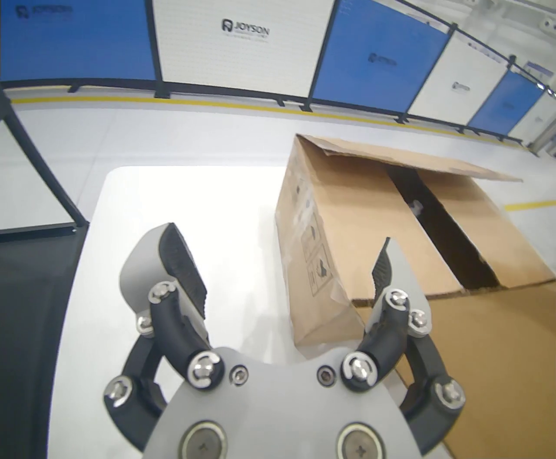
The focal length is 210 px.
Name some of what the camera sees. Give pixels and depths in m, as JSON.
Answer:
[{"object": "cardboard box", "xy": [477, 217], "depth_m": 0.256}, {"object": "white table", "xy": [173, 196], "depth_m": 0.376}]

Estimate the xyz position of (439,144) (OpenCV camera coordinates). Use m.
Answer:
(2.074, -1.137, 2.671)

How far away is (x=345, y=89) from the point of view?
91.50 inches

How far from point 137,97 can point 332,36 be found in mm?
1907

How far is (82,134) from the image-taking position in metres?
1.363

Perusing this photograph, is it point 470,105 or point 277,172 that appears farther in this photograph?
point 470,105

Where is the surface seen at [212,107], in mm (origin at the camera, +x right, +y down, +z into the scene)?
(-690, -1186, 1973)

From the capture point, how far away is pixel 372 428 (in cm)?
5.0

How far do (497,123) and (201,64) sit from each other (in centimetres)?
450.7

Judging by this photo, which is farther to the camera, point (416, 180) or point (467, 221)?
point (416, 180)

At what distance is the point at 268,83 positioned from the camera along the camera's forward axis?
2.099 m

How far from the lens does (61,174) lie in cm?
112.3

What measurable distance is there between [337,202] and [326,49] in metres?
2.506

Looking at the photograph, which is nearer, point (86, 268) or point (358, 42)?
point (86, 268)

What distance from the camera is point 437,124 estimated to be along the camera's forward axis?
9.855 feet

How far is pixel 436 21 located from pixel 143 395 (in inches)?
130.03

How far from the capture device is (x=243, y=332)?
10.56 inches

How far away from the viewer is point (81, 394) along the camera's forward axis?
19.4 cm
